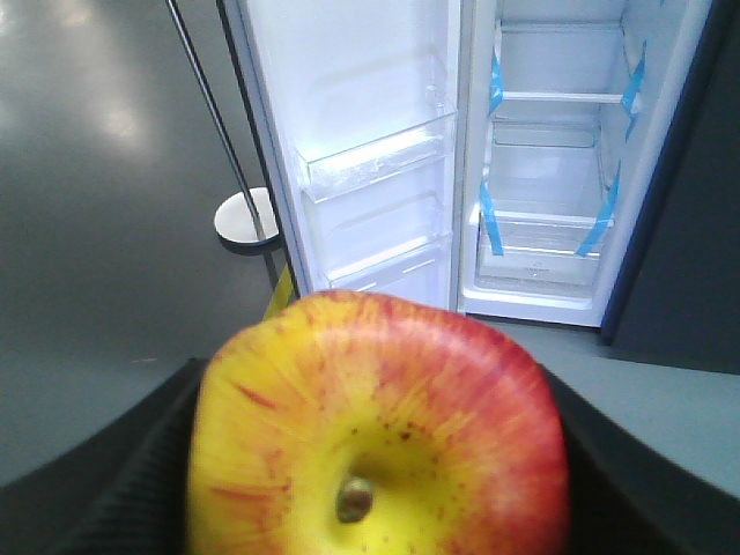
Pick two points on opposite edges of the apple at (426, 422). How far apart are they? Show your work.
Real size ≈ 5.7 cm
Edges: (195, 422), (560, 422)
Size in pixels = 560 − 195 = 365 px
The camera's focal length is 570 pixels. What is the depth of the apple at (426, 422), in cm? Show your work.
Distance from the camera = focal length × real size / size in pixels = 570 × 5.7 / 365 = 8.9 cm
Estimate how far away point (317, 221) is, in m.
1.03
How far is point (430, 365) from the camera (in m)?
0.09
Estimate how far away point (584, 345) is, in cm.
148.0
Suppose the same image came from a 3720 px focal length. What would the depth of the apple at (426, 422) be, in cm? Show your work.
Distance from the camera = focal length × real size / size in pixels = 3720 × 5.7 / 365 = 58.1 cm
